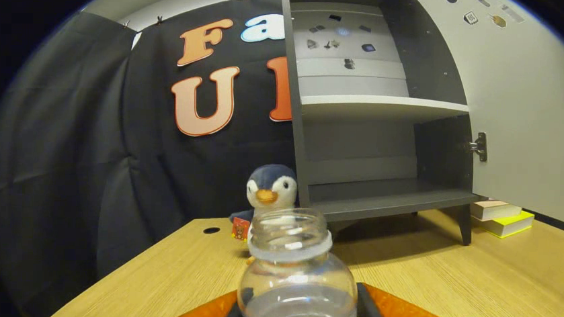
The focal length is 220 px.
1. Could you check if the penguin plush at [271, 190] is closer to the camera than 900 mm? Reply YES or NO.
YES
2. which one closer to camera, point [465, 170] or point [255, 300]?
point [255, 300]
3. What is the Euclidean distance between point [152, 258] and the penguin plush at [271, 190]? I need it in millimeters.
393 mm
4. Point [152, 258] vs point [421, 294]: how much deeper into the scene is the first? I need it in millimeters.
219 mm
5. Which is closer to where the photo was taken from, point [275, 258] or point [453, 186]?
point [275, 258]
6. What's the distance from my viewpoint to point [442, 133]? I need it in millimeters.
411 mm
